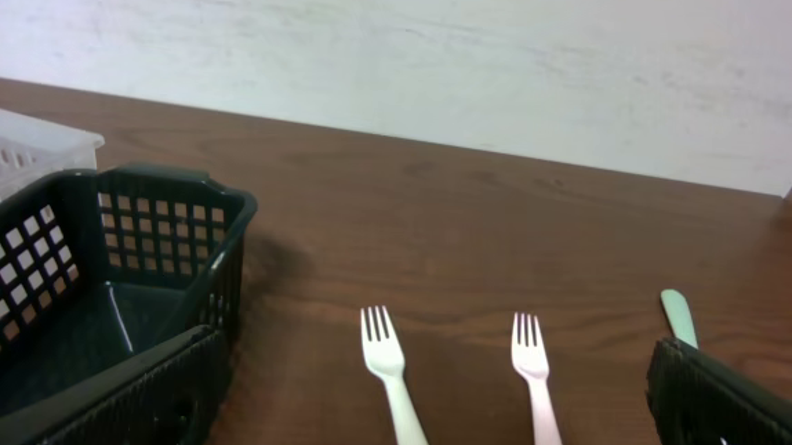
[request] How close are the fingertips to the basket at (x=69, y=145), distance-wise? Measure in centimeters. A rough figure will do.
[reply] 34 centimeters.
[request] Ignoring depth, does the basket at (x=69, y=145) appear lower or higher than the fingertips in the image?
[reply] Higher.
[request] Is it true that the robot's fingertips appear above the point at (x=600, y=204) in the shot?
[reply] No.
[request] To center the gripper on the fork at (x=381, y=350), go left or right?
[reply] Left.
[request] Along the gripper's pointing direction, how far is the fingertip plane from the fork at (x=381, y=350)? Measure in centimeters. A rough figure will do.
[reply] 17 centimeters.
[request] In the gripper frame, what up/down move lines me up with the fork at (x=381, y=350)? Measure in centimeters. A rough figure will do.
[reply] Down by 15 centimeters.
